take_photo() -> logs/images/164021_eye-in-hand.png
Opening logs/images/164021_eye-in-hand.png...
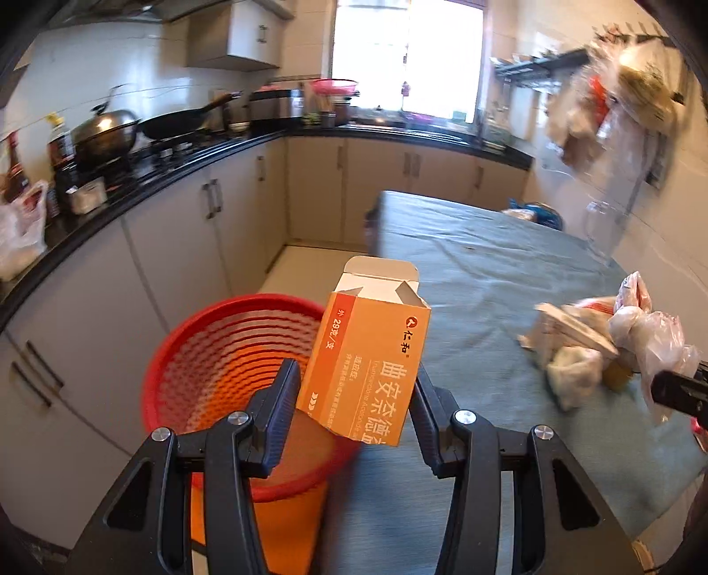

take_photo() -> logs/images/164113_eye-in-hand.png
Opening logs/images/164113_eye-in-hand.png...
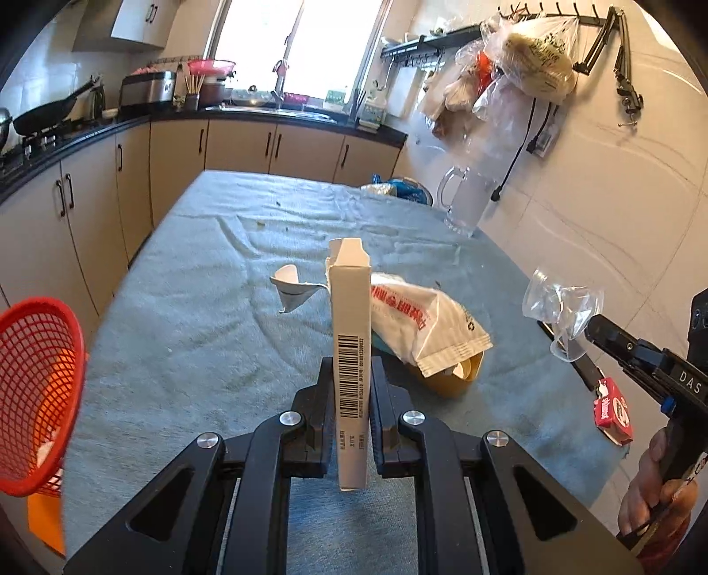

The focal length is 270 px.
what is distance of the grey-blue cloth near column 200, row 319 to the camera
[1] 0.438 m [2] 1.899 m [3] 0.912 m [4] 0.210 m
4
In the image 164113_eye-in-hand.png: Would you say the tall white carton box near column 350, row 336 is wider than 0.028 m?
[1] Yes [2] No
2
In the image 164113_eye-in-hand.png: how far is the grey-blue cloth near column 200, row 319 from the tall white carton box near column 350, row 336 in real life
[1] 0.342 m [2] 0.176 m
2
